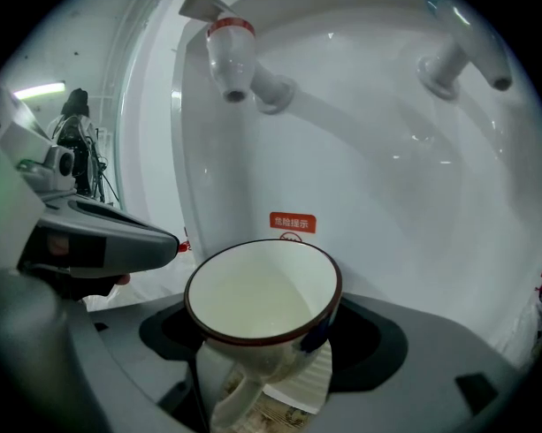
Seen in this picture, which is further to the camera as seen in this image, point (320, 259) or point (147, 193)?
point (147, 193)

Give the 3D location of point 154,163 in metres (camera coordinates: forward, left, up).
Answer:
(0.387, 0.434, 0.206)

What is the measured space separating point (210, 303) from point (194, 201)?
0.079 meters

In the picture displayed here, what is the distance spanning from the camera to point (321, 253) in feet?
0.298

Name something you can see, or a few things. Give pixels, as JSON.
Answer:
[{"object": "red tap", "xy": [229, 51]}, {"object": "red warning sticker", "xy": [291, 222]}, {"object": "white cup", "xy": [263, 298]}, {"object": "white water dispenser", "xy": [384, 196]}]

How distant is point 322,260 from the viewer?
86 millimetres

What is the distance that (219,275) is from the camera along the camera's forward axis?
87 millimetres

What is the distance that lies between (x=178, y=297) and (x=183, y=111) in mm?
143

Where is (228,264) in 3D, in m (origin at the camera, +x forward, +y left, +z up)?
(0.094, 0.032, -0.036)

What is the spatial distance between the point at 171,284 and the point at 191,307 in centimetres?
30.7

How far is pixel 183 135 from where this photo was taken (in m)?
0.087

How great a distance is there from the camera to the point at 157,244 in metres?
0.073

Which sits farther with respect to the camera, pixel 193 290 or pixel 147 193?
pixel 147 193

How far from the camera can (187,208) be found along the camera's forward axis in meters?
0.103

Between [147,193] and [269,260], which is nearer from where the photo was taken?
[269,260]

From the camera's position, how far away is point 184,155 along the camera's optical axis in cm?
9.2

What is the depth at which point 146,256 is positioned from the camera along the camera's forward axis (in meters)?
0.066

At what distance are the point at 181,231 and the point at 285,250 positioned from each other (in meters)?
0.465
